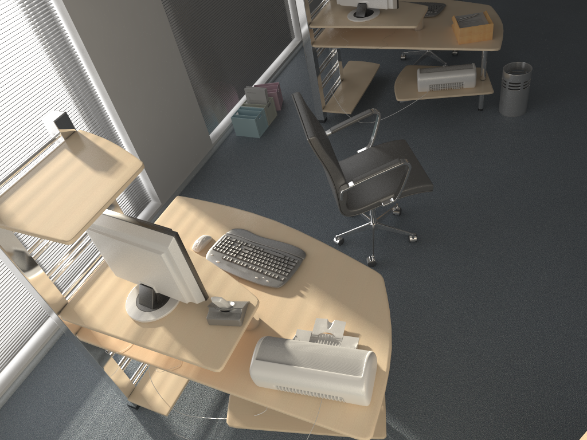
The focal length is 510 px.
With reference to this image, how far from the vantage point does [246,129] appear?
14.8ft

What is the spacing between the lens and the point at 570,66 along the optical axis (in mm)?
4427

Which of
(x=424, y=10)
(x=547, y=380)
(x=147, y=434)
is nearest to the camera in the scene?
(x=547, y=380)

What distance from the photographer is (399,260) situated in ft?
10.5

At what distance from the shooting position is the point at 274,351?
6.10 feet

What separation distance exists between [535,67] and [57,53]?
387 cm

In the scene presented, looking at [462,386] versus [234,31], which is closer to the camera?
[462,386]

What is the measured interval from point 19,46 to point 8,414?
2.09m

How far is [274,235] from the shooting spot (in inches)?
99.3

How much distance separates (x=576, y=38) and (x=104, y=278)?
4.70 meters

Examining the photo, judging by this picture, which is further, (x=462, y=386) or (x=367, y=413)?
(x=462, y=386)

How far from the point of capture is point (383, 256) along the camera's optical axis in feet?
10.7

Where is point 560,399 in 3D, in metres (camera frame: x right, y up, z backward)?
(1.27, -0.85, -2.41)

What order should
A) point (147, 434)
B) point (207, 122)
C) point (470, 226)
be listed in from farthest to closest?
point (207, 122), point (470, 226), point (147, 434)

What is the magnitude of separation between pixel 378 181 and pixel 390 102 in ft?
5.92

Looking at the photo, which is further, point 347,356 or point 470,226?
point 470,226

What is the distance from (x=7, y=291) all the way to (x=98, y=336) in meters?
1.09

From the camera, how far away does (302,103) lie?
2.77m

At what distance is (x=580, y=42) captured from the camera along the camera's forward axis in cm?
468

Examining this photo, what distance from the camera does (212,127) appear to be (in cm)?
458

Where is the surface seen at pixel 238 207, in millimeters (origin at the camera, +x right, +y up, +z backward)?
(-423, 99, -3886)

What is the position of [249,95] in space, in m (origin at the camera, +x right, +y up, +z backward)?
(-0.40, 1.13, -4.60)

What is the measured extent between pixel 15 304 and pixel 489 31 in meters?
3.54
